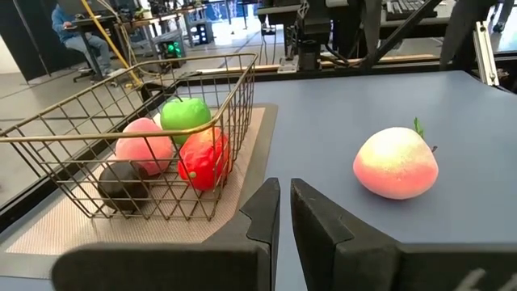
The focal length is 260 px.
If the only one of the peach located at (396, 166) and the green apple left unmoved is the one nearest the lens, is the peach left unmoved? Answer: yes
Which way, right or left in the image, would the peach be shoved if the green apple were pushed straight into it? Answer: right
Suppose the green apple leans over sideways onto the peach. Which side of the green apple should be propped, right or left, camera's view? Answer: right
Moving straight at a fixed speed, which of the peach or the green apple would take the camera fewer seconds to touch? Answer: the peach
